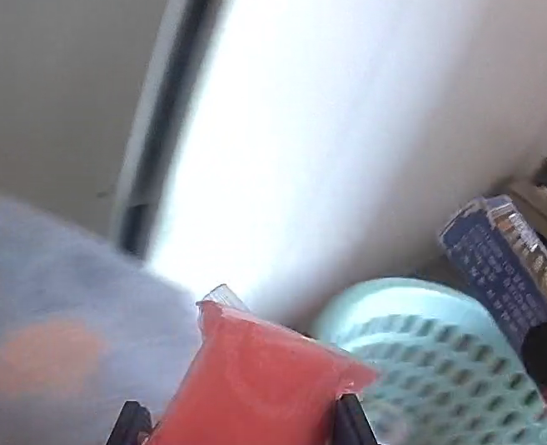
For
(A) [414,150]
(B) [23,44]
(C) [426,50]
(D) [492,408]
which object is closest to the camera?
(D) [492,408]

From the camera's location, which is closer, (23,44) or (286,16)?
(286,16)

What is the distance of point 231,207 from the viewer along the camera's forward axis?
0.649 meters

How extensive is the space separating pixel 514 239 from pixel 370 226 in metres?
1.012

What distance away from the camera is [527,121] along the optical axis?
5.608 ft

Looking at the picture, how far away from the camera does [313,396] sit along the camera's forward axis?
118 millimetres

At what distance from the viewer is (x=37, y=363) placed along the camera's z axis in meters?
0.193

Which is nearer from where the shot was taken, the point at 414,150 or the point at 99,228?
the point at 99,228

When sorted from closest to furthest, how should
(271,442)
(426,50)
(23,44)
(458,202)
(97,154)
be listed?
(271,442), (97,154), (23,44), (426,50), (458,202)

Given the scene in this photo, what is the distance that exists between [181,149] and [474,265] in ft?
1.291

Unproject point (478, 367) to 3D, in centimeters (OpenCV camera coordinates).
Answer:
(18.7, 12.6, 42.3)

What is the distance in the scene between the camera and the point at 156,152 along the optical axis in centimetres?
51.9

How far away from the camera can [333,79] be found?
651mm

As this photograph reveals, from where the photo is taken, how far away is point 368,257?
128.6cm

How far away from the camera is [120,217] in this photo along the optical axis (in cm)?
56.6

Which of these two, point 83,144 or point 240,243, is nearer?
point 83,144

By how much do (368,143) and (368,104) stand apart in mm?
103

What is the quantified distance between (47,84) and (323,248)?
24.08 inches

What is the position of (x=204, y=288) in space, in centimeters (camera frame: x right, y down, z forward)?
(-10.0, 9.5, 73.4)

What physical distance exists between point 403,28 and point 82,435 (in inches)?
27.36

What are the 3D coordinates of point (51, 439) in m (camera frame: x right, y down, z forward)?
(-0.085, 0.081, 0.169)

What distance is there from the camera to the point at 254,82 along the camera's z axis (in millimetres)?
524

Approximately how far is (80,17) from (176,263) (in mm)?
332
